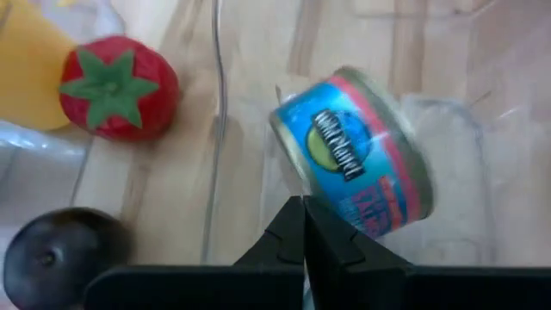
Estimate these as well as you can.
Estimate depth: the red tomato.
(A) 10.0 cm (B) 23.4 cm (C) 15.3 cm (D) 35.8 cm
C

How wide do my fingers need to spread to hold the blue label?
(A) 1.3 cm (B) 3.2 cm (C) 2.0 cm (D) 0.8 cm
B

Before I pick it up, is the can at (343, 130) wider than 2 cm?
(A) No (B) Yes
B

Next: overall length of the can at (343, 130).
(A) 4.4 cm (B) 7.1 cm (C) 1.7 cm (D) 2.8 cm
B

